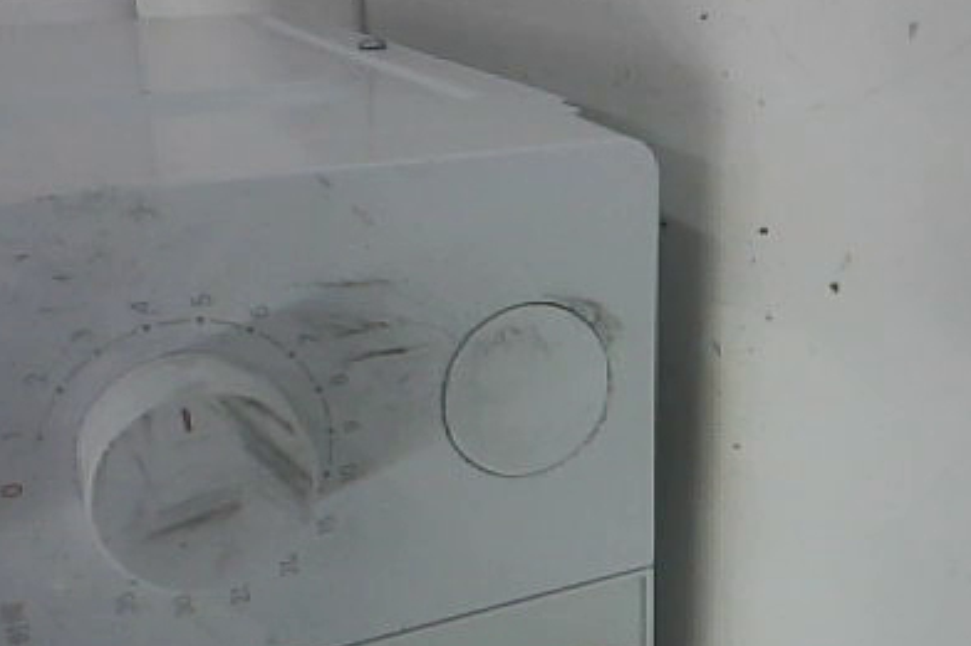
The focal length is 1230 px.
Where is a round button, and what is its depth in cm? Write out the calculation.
Pixel: (531, 370)
Edge pixels: (526, 305), (526, 476)
Span in pixels = 476 - 305 = 171 px
Real span ≈ 3.5 cm
Distance = focal length * real span / span in pixels = 1230 * 3.5 / 171 = 25.2 cm
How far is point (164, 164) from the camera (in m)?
0.212
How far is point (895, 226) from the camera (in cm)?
20.3
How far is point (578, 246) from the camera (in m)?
0.234
